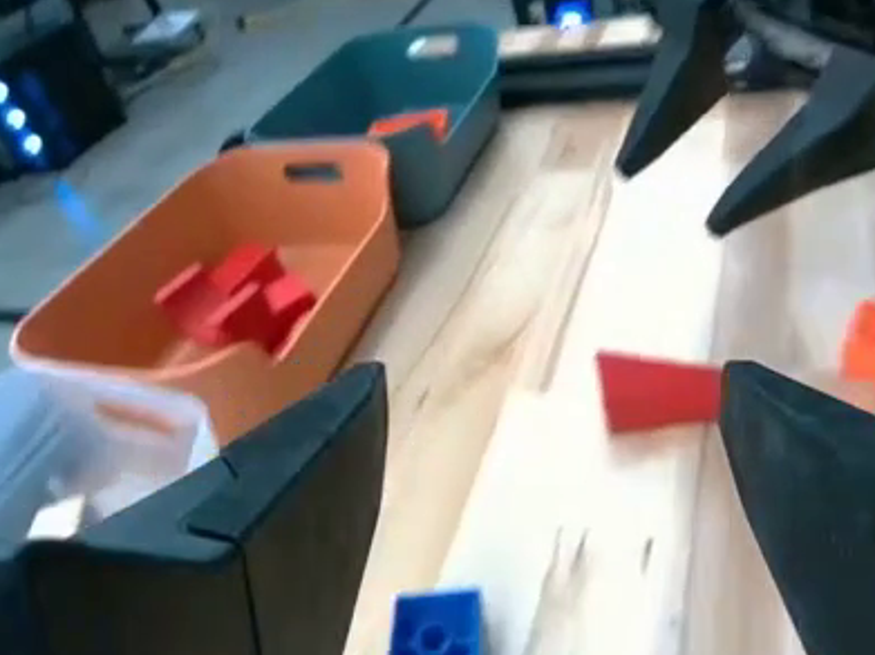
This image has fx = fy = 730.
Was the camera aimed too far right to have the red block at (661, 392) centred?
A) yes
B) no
B) no
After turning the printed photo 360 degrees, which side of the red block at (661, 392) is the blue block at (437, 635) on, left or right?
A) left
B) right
A) left
